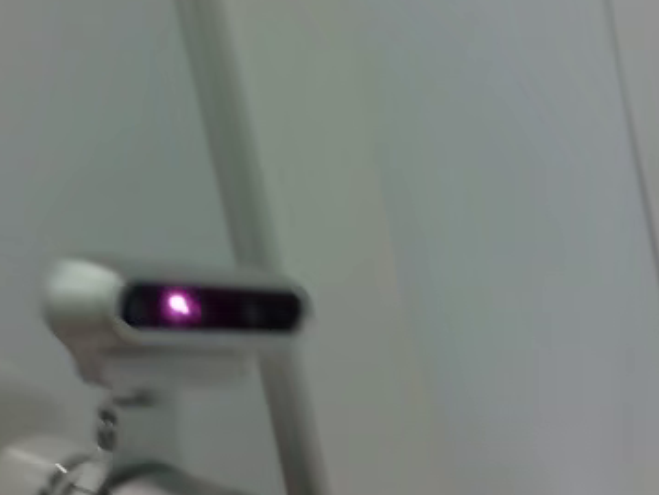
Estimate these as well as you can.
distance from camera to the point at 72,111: 44.8 inches.
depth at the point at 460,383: 36.0 inches.
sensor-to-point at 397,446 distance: 41.8 inches.
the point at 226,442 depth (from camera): 47.9 inches.
